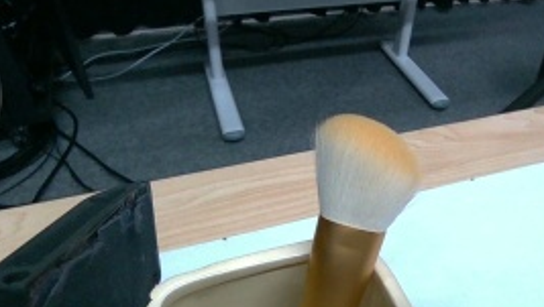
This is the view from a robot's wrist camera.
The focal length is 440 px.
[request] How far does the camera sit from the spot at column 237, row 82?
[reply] That's 1.71 meters.
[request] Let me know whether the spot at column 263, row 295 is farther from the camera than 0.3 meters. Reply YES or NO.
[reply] NO
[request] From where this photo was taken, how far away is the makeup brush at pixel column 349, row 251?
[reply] Maybe 0.13 meters.
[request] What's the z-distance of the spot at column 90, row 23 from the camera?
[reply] 2.00 meters or so.
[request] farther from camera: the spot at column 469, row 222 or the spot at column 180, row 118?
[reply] Looks like the spot at column 180, row 118.
